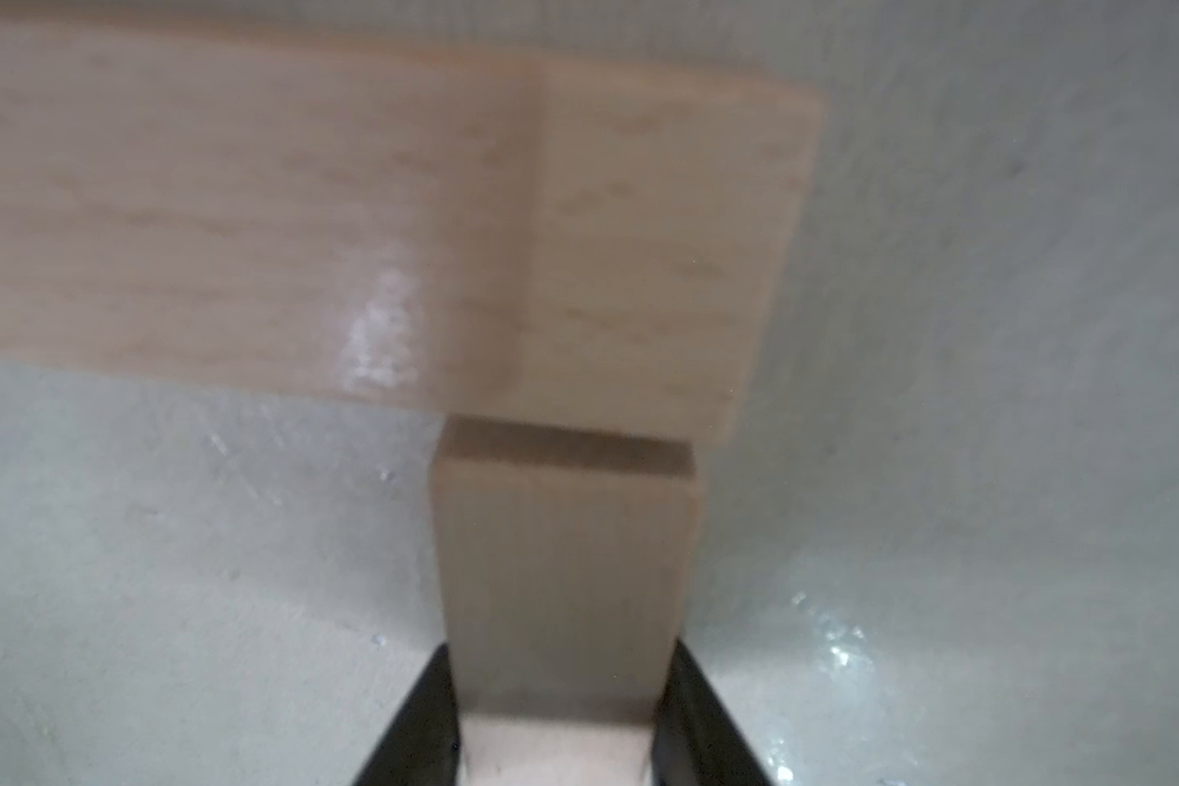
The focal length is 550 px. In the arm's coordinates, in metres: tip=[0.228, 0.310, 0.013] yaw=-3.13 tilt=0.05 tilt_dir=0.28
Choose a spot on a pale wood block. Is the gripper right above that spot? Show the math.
Pale wood block: at (560, 724)
Going straight down, the gripper lands at: (563, 690)
Offset right in the image ≈ 0.000 m
Offset up in the image ≈ 0.007 m (measured in the arm's xy plane; from this camera angle, the point appears below the landing spot)
Image right, in the arm's axes = (cos(yaw), sin(yaw)) = (cos(-3.13), sin(-3.13)) = (-1.000, -0.012)
Image up, in the arm's axes = (-sin(yaw), cos(yaw)) = (0.012, -1.000)
Move = offset right * image right + offset up * image up = 0.000 * (-1.000, -0.012) + 0.007 * (0.012, -1.000) = (0.000, -0.007) m
New position = tip + move = (0.228, 0.310) + (0.000, -0.007) = (0.228, 0.303) m
Length of the move = sqrt(0.000^2 + (-0.007)^2) = 0.007 m
Lined up (within 0.02 m)? 0.007 < 0.02, so yes
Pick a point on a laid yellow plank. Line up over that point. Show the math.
Laid yellow plank: at (440, 228)
Going straight down, the gripper lands at: (563, 690)
Offset right in the image ≈ -0.010 m
Offset up in the image ≈ 0.077 m
Image right, in the arm's axes = (cos(yaw), sin(yaw)) = (cos(-3.13), sin(-3.13)) = (-1.000, -0.012)
Image up, in the arm's axes = (-sin(yaw), cos(yaw)) = (0.012, -1.000)
Move = offset right * image right + offset up * image up = -0.010 * (-1.000, -0.012) + 0.077 * (0.012, -1.000) = (0.011, -0.077) m
New position = tip + move = (0.228, 0.310) + (0.011, -0.077) = (0.239, 0.233) m
Length of the move = sqrt(0.011^2 + (-0.077)^2) = 0.078 m
Lined up to begin with (within 0.02 m)? 0.078 >= 0.02, so no
